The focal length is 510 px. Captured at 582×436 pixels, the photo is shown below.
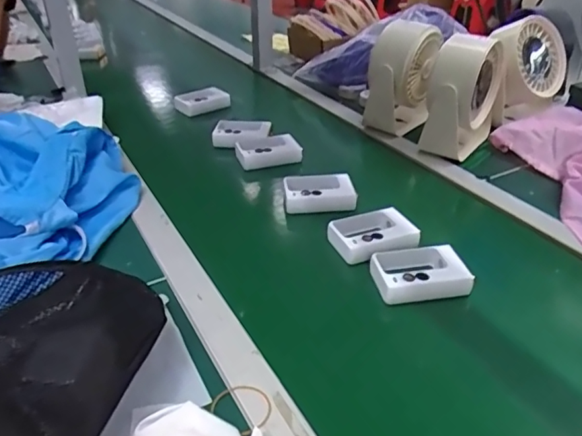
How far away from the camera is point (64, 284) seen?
0.454 metres

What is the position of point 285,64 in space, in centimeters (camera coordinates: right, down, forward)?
(-1.3, -34.9, 116.5)

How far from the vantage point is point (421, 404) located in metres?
0.577

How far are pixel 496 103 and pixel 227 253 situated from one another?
2.130 feet

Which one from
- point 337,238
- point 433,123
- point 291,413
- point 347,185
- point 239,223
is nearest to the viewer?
point 291,413

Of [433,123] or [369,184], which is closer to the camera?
[433,123]

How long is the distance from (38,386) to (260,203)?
2.503ft

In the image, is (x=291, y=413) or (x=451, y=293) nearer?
(x=291, y=413)

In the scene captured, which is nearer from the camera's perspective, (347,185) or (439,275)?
(439,275)

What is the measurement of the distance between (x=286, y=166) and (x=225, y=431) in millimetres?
483

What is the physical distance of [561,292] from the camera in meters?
0.857

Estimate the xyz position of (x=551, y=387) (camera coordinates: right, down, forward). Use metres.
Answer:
(0.291, 0.189, 0.570)

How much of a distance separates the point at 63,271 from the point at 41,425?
13.9 cm

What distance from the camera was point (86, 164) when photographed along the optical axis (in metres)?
0.677

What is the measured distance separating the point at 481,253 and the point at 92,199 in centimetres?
61.1

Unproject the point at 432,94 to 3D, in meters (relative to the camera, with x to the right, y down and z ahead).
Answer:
(0.211, -0.184, 0.763)

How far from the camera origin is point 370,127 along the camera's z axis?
896 millimetres

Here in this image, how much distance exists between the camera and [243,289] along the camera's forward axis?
4.020 feet

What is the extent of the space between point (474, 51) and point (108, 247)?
0.562 m

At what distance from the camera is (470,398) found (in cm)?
58.0

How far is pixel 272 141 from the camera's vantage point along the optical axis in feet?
2.629

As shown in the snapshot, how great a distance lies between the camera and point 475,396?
57.9cm

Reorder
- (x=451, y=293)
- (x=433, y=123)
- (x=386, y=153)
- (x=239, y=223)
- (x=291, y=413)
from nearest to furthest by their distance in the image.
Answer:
1. (x=291, y=413)
2. (x=451, y=293)
3. (x=433, y=123)
4. (x=386, y=153)
5. (x=239, y=223)
